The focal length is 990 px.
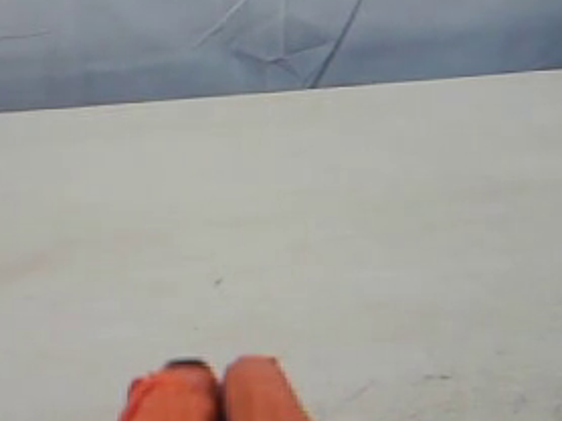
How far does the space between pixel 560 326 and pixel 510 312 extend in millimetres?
22

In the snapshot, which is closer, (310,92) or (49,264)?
(49,264)

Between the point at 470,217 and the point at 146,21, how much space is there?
29.8 cm

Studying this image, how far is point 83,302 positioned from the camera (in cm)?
47.4

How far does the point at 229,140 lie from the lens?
630mm

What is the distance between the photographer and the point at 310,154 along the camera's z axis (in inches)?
24.18

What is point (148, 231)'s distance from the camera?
531 mm

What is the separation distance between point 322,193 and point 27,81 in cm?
26.9

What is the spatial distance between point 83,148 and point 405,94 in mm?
229

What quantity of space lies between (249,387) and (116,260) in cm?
40.7

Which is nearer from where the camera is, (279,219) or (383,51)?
(279,219)

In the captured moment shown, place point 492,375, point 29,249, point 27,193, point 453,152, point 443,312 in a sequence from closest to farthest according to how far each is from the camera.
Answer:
point 492,375
point 443,312
point 29,249
point 27,193
point 453,152

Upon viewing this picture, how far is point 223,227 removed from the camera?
53.6cm

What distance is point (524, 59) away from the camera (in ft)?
2.610

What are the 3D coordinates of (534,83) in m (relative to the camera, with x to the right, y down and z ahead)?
(0.178, -0.089, 0.716)

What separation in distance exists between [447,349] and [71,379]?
0.541 ft

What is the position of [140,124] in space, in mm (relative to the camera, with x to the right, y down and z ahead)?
(-93, -57, 649)

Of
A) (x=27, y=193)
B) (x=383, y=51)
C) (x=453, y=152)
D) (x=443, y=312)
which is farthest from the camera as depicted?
(x=383, y=51)

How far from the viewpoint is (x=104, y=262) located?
505 mm

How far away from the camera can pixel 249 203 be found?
56.0cm

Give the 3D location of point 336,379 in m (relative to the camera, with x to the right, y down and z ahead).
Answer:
(0.023, 0.072, 0.430)

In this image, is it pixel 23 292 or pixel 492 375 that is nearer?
pixel 492 375

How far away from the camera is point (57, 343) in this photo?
44.8cm
